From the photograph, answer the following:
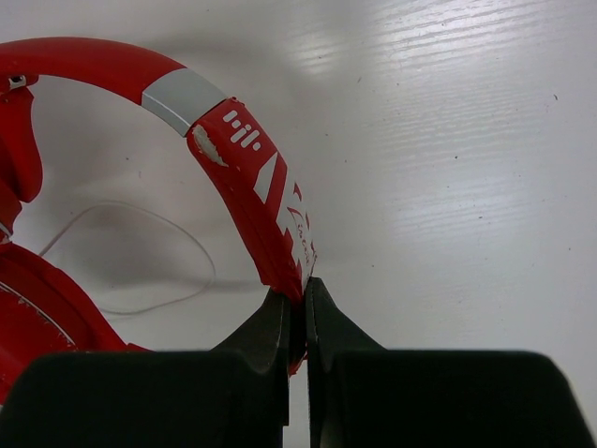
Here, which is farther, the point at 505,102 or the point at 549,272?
the point at 549,272

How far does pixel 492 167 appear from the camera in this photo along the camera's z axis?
213mm

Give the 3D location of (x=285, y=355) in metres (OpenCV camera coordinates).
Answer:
(-0.003, 0.026, 0.071)

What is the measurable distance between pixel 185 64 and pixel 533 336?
298 millimetres

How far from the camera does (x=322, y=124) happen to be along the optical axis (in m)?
0.21

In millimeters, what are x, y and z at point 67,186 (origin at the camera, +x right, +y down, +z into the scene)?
(-159, -26, 256)

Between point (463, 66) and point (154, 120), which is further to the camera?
point (154, 120)

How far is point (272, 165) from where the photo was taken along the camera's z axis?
10.9 cm

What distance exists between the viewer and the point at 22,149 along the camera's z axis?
14.6cm

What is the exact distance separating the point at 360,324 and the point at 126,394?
0.858 ft

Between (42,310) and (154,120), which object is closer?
(42,310)

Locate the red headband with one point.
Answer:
(252, 177)

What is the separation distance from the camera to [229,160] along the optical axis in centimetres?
9.8

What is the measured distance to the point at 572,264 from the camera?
0.23 meters

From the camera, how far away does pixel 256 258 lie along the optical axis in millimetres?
113

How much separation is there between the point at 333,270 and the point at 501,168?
0.12 m

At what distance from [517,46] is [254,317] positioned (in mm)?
189

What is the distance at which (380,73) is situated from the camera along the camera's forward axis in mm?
198
